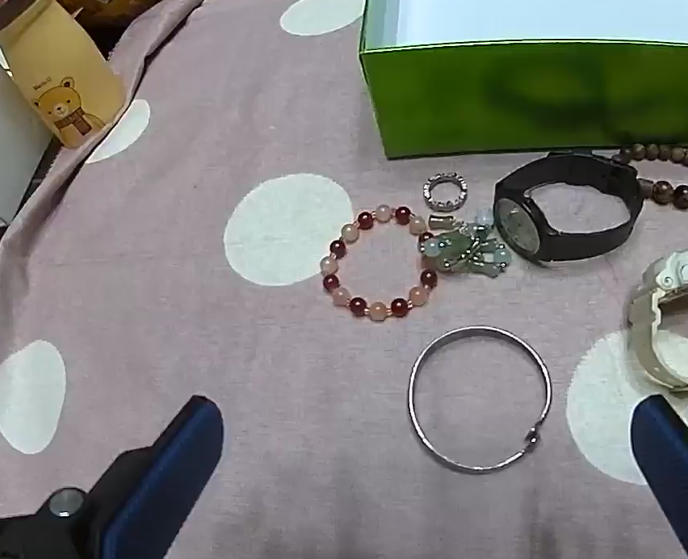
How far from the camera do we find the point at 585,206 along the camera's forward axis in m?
0.223

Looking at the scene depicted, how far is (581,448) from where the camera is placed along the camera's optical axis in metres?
0.174

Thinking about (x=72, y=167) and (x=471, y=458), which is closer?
(x=471, y=458)

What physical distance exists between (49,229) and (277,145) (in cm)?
18.1

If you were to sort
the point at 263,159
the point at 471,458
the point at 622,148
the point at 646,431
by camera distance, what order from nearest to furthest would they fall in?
the point at 646,431
the point at 471,458
the point at 622,148
the point at 263,159

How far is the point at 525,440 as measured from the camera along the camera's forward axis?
18.2cm

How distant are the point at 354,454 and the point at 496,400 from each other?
0.205 feet

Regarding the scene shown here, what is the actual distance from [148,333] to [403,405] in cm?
13.9

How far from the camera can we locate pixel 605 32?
275mm

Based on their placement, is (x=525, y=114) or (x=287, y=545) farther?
(x=525, y=114)

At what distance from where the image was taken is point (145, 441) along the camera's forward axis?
0.221 meters

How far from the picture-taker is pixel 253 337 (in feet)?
0.766

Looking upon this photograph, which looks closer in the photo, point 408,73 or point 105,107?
point 408,73

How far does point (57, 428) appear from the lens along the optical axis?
236 millimetres

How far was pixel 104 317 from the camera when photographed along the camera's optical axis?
26.3 cm

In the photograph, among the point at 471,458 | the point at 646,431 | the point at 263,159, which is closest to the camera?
the point at 646,431

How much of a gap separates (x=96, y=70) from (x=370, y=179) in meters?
0.245

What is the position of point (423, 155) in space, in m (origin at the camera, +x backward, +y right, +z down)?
(-0.260, 0.042, -0.067)

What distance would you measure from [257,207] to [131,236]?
0.281 ft

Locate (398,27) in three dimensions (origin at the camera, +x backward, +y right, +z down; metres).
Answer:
(-0.317, 0.034, -0.177)

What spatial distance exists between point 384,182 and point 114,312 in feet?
0.553

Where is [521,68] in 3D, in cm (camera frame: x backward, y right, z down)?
(-19.6, 7.6, -9.4)

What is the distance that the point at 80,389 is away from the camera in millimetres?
244
